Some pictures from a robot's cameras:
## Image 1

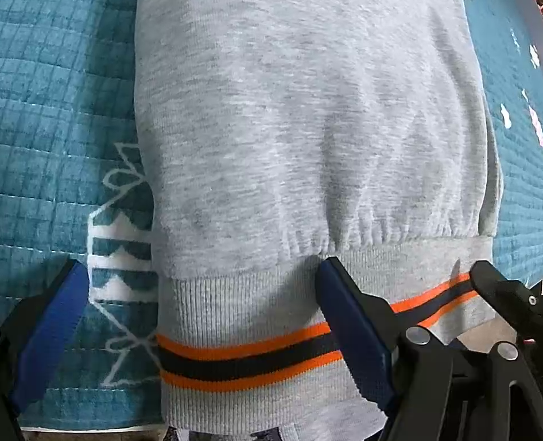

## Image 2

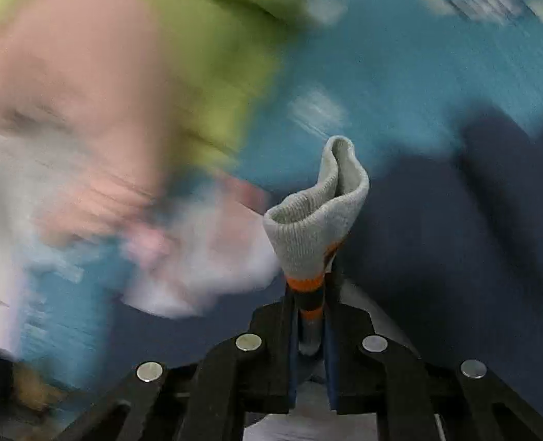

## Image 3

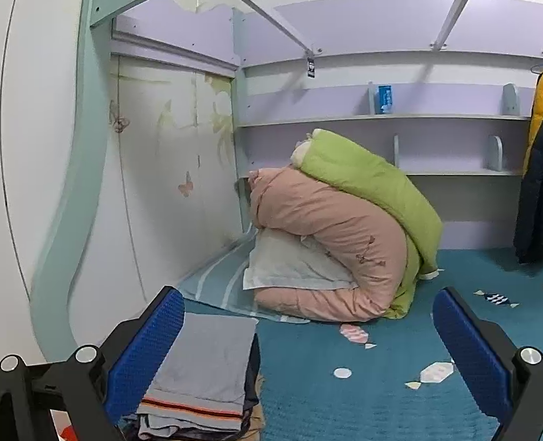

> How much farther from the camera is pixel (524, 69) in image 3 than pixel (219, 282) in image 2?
61.6 cm
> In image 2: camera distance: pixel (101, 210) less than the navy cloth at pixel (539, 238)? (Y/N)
N
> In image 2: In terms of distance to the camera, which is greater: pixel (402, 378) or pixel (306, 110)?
pixel (306, 110)
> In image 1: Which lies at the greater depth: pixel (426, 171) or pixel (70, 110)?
pixel (426, 171)
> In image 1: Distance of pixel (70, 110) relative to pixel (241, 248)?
7.9 cm
